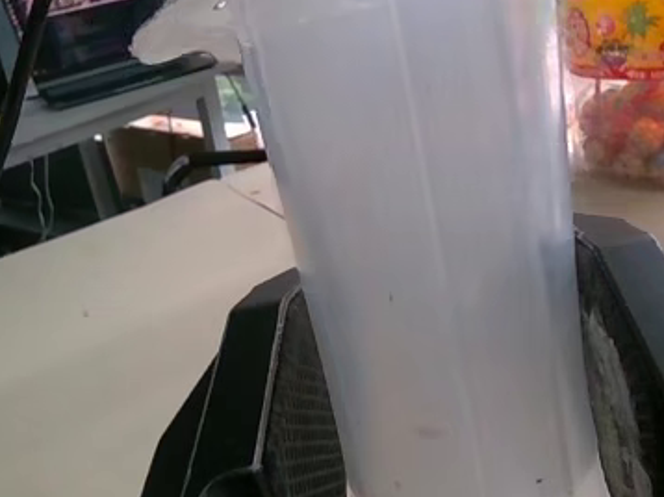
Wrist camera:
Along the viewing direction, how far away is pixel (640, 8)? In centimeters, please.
42.1 centimeters
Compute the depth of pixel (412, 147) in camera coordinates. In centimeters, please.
7.5 centimeters
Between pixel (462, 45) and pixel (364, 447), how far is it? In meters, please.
0.049 meters
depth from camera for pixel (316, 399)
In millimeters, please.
85 millimeters
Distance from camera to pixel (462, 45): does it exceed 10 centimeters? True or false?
false
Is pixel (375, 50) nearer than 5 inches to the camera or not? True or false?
true
